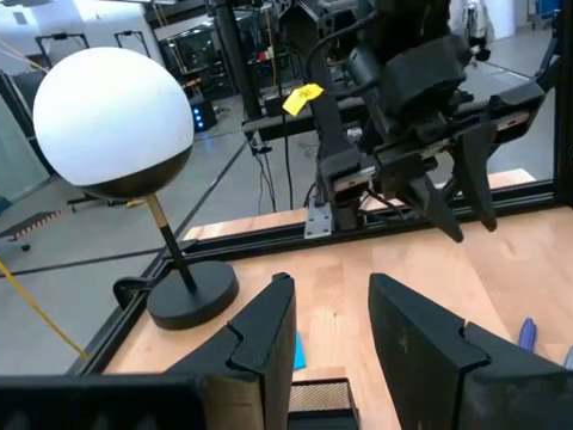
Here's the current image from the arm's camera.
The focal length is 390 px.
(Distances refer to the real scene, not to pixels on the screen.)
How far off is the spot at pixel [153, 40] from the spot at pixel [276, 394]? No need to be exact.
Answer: Approximately 5.89 m
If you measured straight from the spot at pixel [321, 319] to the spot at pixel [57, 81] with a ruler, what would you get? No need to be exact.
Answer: Approximately 0.45 m
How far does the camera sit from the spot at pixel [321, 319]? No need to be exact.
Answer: Approximately 0.54 m
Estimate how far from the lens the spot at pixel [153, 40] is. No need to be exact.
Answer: Approximately 5.17 m
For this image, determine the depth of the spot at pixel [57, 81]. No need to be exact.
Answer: Approximately 0.47 m
